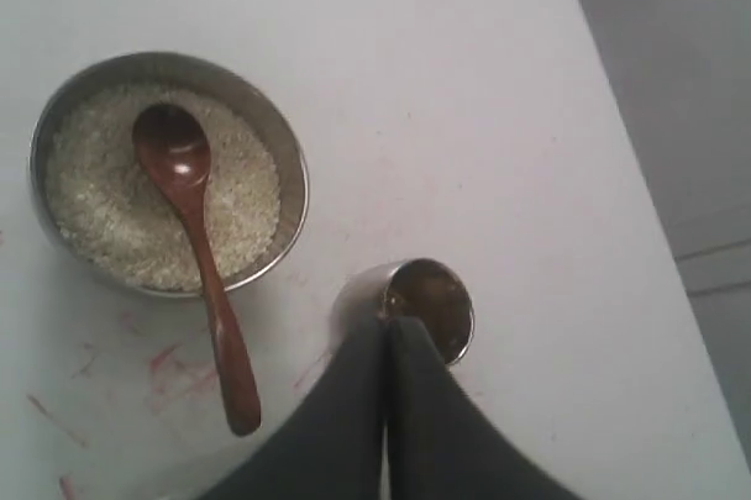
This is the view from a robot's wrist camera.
Distance of the rice at 105,204 from the lens? (in m) Tell me briefly. The rice at 105,204 has a depth from the camera of 0.32 metres.
Figure out the distance from the fingertips to the cup at 432,298. (in m) Tell me briefly. The gap between the jaw tips and the cup at 432,298 is about 0.29 metres.
In which direction and by how much should the end effector translate sideways to align with the rice at 105,204? (in m) Tell me briefly. The side-to-side move that centers the gripper on the rice at 105,204 is 0.15 metres left.
